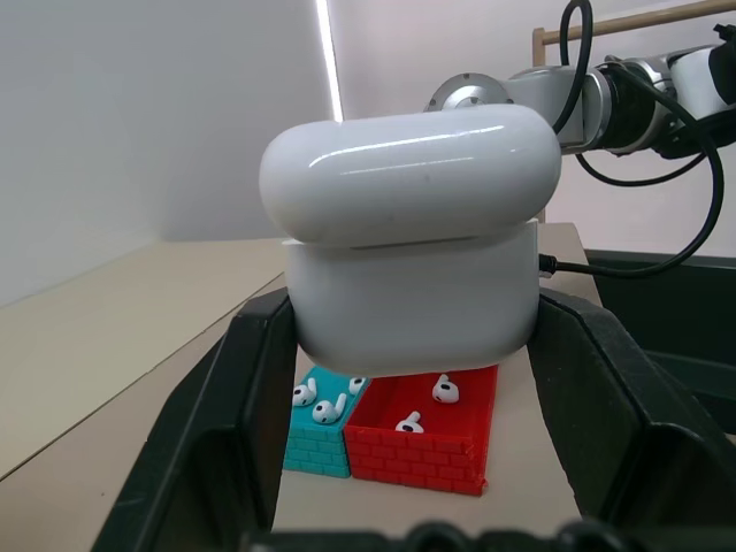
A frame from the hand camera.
Prompt: Less than 0.19 m from the camera: is that where pixel x=412, y=400 is? Return a boolean.
Response: False

Prompt: Is a white case visible? Return a boolean.
Response: True

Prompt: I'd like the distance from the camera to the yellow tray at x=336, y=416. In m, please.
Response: Not in this picture.

Prompt: i need the depth for pixel x=168, y=340
In m, please.
Response: 0.460

